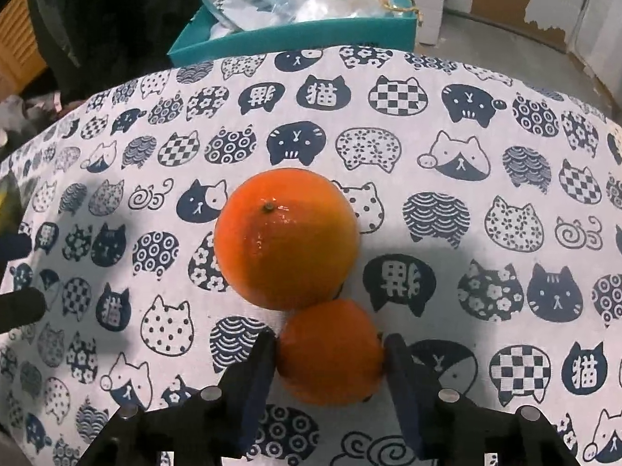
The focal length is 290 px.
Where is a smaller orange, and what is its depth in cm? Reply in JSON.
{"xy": [331, 353], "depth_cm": 10.1}
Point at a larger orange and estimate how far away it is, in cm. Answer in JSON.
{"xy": [286, 238], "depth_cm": 10.7}
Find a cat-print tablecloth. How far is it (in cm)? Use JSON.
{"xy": [479, 256], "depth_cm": 14.7}
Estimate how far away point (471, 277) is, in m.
0.144
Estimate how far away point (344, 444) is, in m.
0.122
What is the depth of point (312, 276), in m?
0.112
